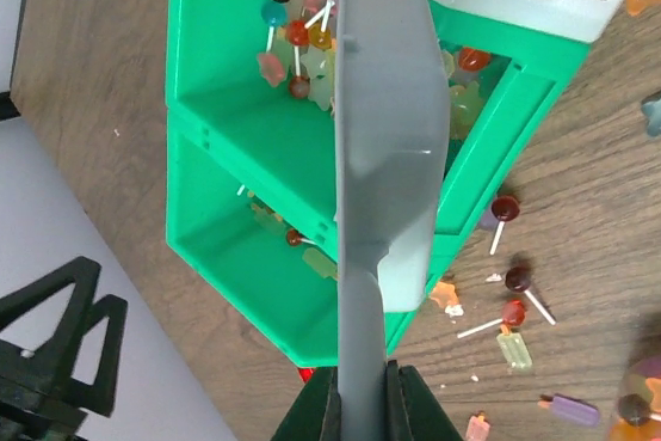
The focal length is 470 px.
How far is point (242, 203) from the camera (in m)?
0.368
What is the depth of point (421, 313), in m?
0.337
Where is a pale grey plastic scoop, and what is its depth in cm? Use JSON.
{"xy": [391, 93], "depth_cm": 9.2}
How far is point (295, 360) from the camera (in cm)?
31.2
